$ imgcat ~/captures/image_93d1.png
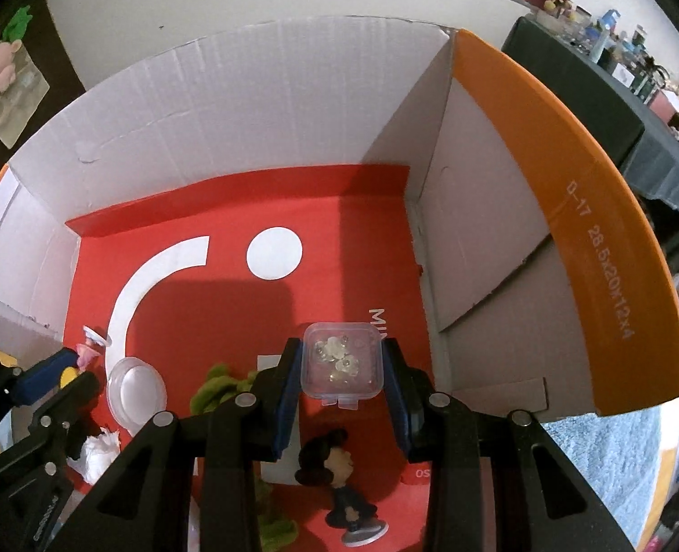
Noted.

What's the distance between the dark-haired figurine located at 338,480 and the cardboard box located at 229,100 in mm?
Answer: approximately 166 mm
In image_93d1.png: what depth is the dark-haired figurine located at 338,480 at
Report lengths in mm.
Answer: approximately 91 mm
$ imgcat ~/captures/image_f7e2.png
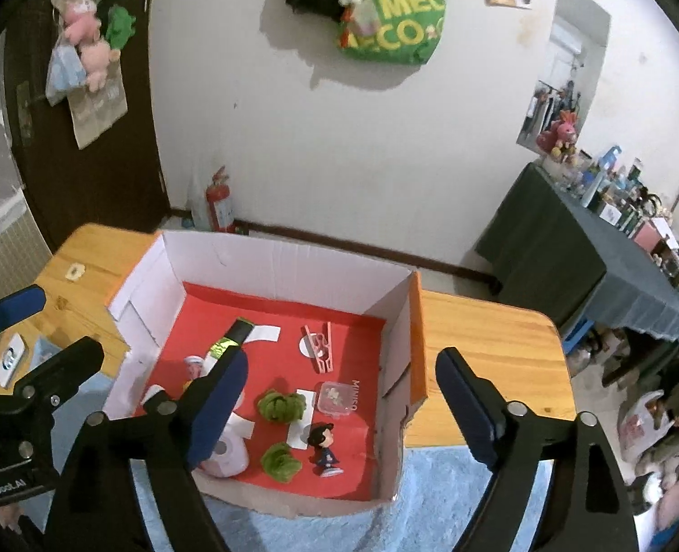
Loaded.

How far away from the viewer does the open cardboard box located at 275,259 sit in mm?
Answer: approximately 277 mm
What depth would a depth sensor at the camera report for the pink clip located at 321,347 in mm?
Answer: approximately 308 mm
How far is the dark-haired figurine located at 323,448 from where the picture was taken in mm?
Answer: approximately 219 mm
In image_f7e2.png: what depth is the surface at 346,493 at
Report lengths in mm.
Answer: approximately 196 mm
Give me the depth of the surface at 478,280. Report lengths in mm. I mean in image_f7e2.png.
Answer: approximately 1497 mm
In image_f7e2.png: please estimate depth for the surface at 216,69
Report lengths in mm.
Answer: approximately 887 mm
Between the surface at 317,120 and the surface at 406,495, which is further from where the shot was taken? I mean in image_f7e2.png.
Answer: the surface at 317,120
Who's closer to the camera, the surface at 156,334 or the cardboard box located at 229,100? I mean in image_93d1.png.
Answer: the cardboard box located at 229,100
